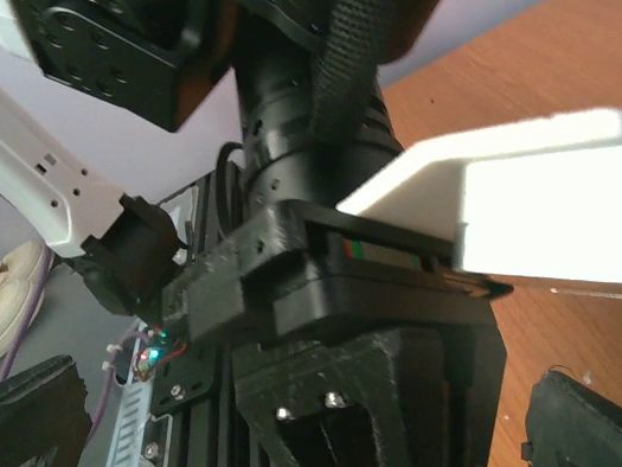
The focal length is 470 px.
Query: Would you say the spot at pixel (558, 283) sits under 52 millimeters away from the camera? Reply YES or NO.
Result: NO
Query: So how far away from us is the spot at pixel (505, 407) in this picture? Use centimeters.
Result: Estimated at 27.5 centimeters.
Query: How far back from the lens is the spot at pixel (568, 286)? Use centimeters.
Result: Roughly 8.4 centimeters from the viewpoint.
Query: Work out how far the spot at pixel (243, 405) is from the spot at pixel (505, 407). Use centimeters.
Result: About 19.8 centimeters, straight-line.
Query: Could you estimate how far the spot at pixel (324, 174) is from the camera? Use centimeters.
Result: Depth: 14.0 centimeters.
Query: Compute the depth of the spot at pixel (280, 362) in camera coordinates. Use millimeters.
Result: I'd say 129 millimeters.
